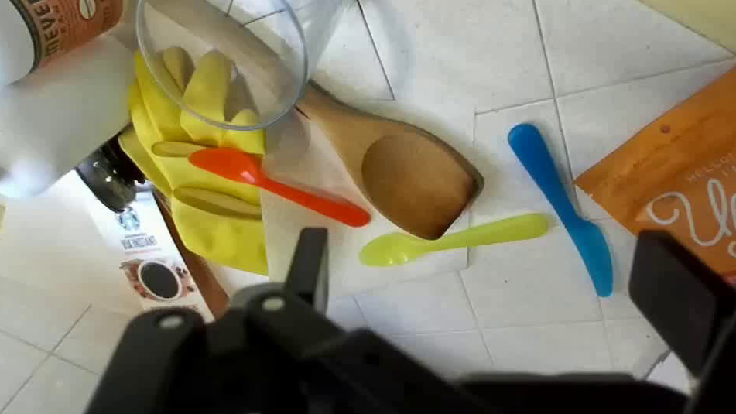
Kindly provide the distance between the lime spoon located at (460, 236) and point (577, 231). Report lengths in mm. 90 mm
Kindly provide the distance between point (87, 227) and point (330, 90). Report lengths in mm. 314 mm
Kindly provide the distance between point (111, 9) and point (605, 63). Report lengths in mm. 334 mm
